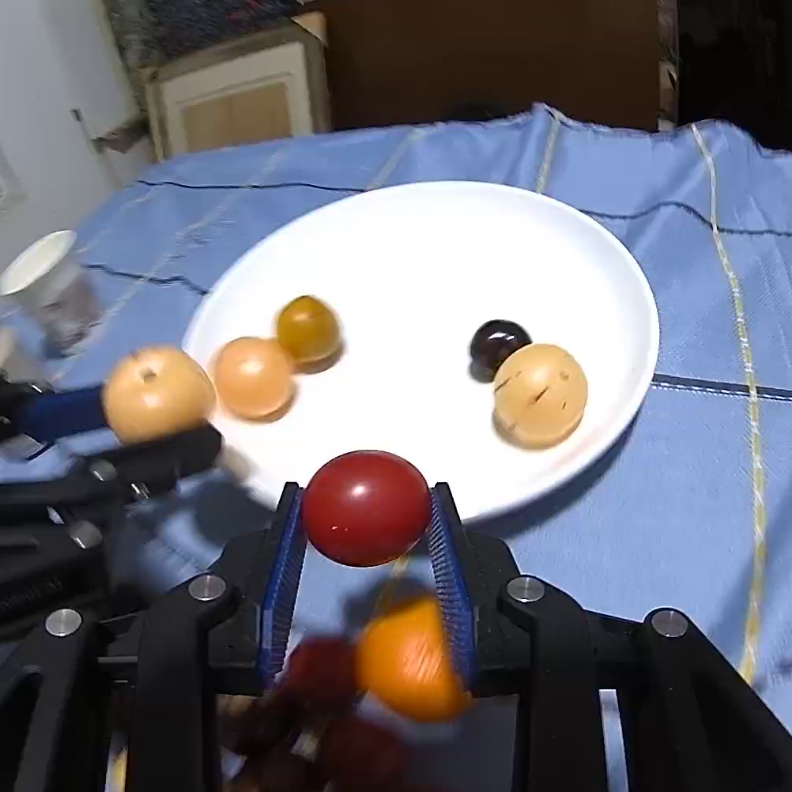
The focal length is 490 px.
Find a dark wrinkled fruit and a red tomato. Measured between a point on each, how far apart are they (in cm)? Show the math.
Dark wrinkled fruit: pixel (363, 757), depth ≈ 12.4 cm
Red tomato: pixel (367, 504), depth ≈ 10.6 cm
Difference across the image ≈ 9.7 cm
Depth difference = 12.4 - 10.6 = 1.8 cm
Total distance = √(difference across the image² + depth difference²) = √(9.7² + 1.8²) = 9.9 cm
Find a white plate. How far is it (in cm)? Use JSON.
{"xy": [411, 265], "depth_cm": 31.7}
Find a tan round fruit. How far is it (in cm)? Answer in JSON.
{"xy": [156, 394], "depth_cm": 15.1}
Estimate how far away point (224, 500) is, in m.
0.232
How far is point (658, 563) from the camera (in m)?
0.166
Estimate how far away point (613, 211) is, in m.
0.327
